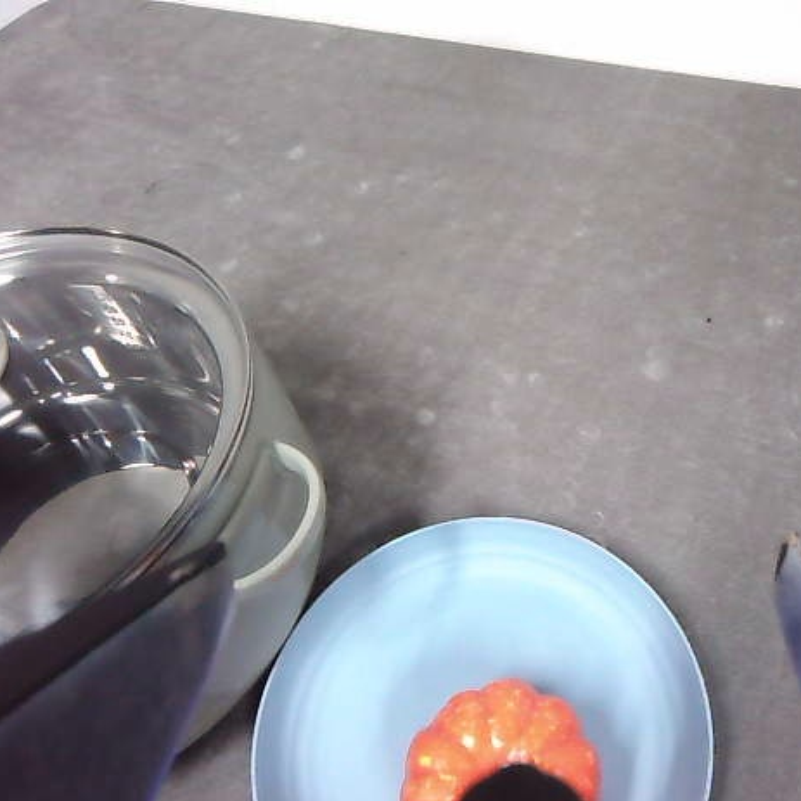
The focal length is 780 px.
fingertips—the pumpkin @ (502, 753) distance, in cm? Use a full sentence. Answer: The distance from the fingertips to the pumpkin @ (502, 753) is 19.8 cm.
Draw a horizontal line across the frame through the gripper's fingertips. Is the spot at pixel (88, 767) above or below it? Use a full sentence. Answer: In the frame, the spot at pixel (88, 767) is below the gripper's fingertips.
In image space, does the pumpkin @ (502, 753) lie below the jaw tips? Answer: Yes.
